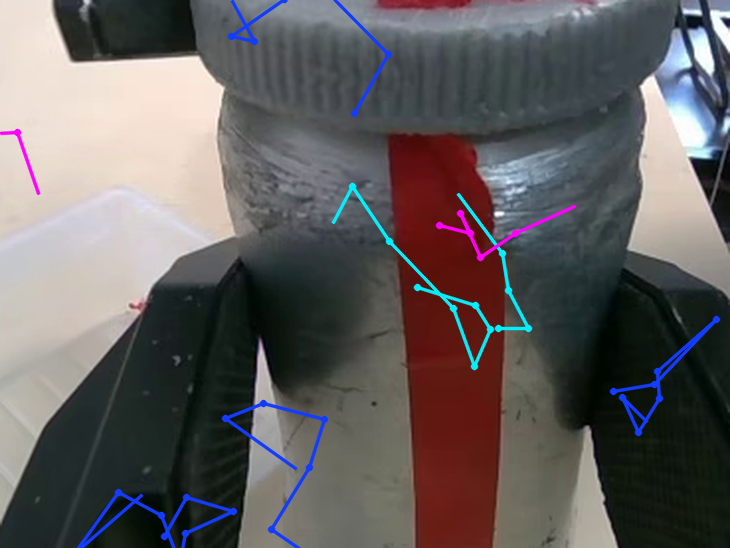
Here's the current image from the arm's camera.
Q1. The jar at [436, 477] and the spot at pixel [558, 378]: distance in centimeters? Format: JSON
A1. {"value_cm": 1.7}

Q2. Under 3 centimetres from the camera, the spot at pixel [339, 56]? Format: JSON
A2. {"value": false}

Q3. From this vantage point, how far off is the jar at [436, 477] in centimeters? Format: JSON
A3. {"value_cm": 8.5}

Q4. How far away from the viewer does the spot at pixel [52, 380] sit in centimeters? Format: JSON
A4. {"value_cm": 26.8}

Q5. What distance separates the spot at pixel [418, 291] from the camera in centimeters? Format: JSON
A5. {"value_cm": 7.1}

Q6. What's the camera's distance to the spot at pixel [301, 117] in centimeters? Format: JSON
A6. {"value_cm": 6.6}

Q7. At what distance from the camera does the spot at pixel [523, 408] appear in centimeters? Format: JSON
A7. {"value_cm": 8.1}

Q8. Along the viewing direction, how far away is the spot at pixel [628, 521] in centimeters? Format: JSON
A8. {"value_cm": 8.2}

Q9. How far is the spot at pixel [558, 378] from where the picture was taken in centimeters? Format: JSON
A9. {"value_cm": 8.1}

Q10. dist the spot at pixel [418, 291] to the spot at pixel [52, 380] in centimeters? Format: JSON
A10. {"value_cm": 22.8}

